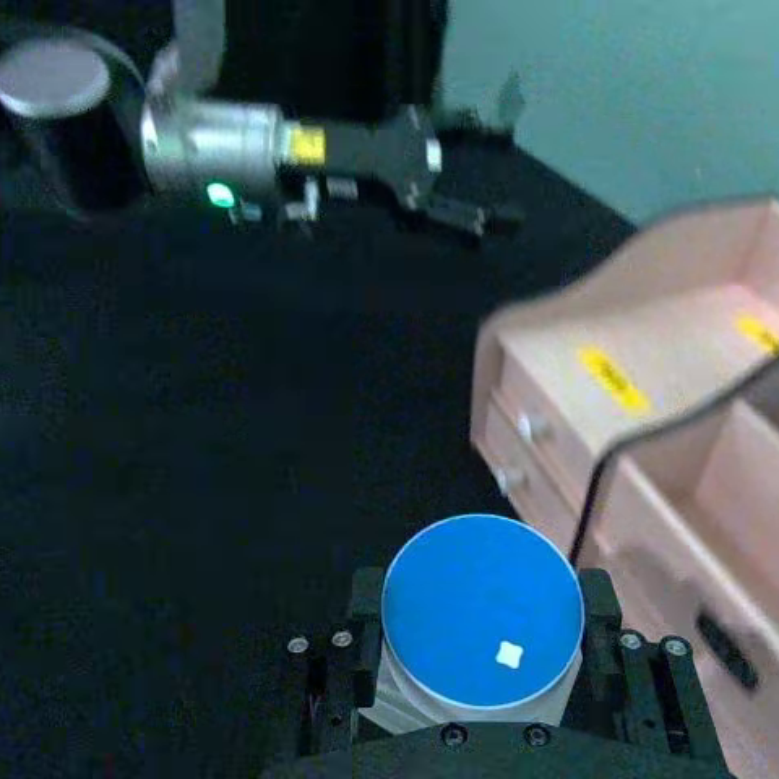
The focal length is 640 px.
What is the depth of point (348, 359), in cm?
46.1
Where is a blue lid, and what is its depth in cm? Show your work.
Position in the image: (482, 615)
Opposite edges: (383, 611), (583, 611)
Apparent span = 583 - 383 = 200 px
Physical span ~ 4.7 cm
Depth = focal length * physical span / apparent span = 640 * 4.7 / 200 = 15.0 cm
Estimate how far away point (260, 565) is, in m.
0.326
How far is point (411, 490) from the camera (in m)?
0.369
